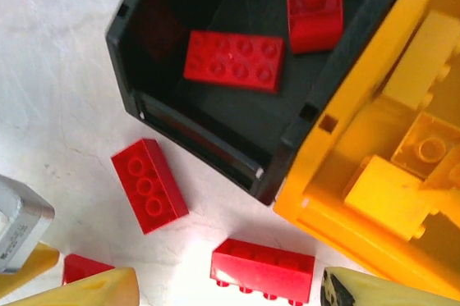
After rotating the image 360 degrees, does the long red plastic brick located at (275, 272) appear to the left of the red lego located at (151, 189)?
No
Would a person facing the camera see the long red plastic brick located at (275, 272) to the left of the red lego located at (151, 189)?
Yes
